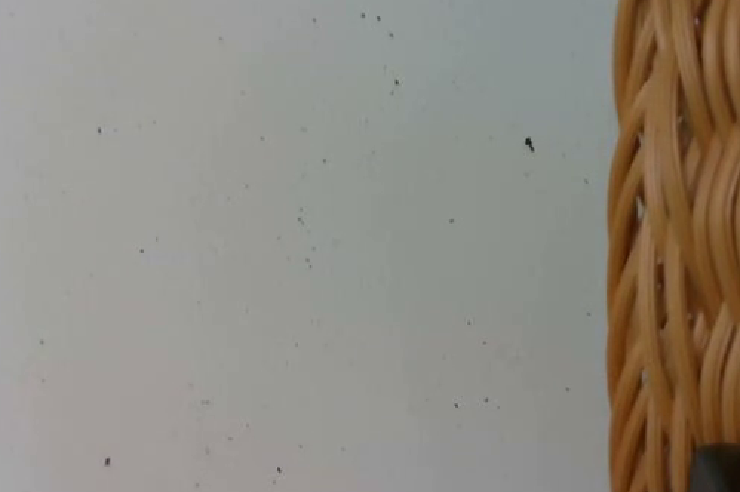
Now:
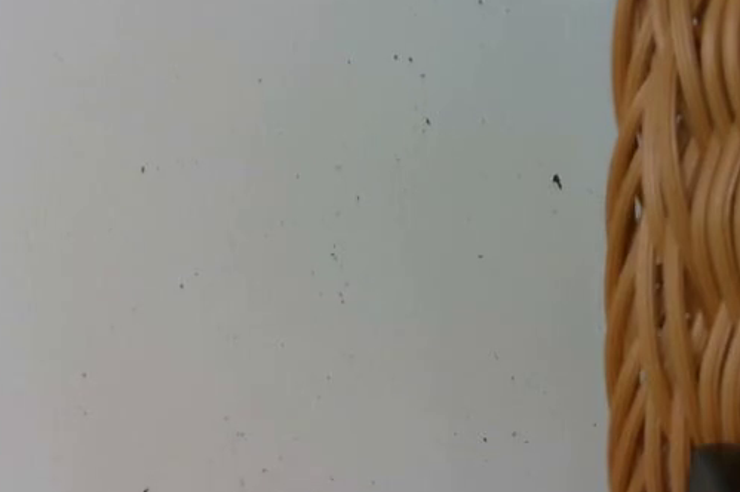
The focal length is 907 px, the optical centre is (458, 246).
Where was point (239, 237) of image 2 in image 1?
[203, 206]
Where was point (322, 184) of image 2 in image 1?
[289, 152]
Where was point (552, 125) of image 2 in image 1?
[524, 94]
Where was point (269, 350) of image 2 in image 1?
[234, 320]
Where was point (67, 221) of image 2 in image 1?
[24, 187]
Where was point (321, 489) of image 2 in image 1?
[288, 460]
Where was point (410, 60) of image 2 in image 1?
[379, 18]
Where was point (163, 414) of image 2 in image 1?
[126, 384]
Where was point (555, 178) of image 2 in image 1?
[527, 141]
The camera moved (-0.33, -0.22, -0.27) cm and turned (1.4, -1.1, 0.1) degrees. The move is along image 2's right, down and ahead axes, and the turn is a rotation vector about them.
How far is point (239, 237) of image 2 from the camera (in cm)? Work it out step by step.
In image 1: (203, 206)
Lens distortion: small
Without the rotation = (203, 206) rotated by (-1.4, 1.1, -0.1) degrees = (222, 229)
Parallax in x = 222 − 239 = -17 px
Pixels from centre = 222 − 458 = -236 px
Depth = (focal length × move right − pixels from centre × move ahead) ÷ parallax = (907 × (-0.33) − (-236) × (-0.27)) ÷ (-17) = (-299.31 − 63.72) ÷ (-17) = -363.03 ÷ (-17) = 21.4 cm
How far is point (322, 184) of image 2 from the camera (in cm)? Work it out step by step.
In image 1: (289, 152)
Lens distortion: small
Without the rotation = (289, 152) rotated by (-1.4, 1.1, -0.1) degrees = (307, 175)
Parallax in x = 307 − 322 = -15 px
Pixels from centre = 307 − 458 = -151 px
Depth = (focal length × move right − pixels from centre × move ahead) ÷ parallax = (907 × (-0.33) − (-151) × (-0.27)) ÷ (-15) = (-299.31 − 40.77) ÷ (-15) = -340.08 ÷ (-15) = 22.7 cm
